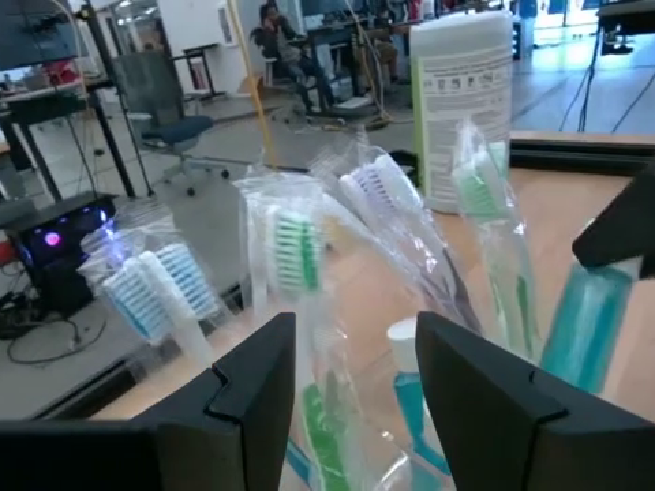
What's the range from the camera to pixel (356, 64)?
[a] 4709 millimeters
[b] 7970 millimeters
a
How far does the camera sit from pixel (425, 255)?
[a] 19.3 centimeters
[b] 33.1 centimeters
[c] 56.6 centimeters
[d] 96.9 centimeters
a
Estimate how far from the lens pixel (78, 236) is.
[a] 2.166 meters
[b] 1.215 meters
a
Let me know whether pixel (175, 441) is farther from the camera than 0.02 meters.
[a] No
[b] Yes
b
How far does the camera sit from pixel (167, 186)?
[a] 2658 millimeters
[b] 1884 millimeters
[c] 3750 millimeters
c
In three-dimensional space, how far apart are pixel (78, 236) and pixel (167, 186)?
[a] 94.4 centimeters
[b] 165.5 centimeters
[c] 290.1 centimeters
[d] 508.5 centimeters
b
